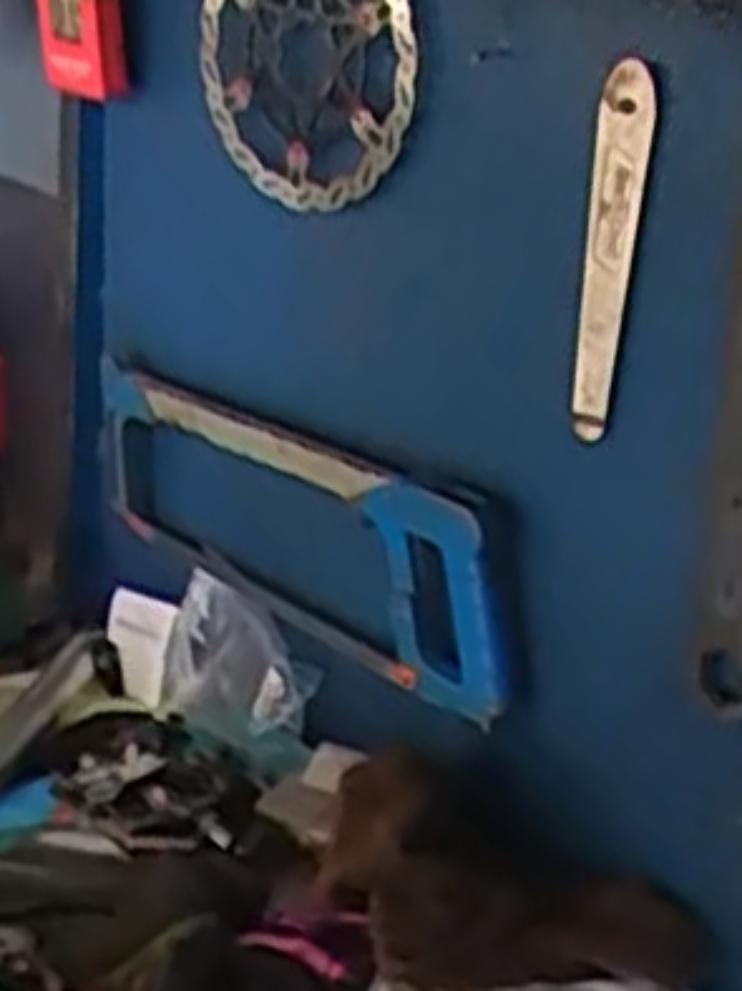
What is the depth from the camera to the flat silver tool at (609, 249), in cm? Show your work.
Edges: (634, 55), (591, 442)
Physical span across the view ≈ 20.1 cm
Span in the image = √((634 - 591)² + (442 - 55)²) = 389 px
Focal length ≈ 1630 px
Depth = focal length × physical span / span in the image = 1630 × 20.1 / 389 = 84.2 cm
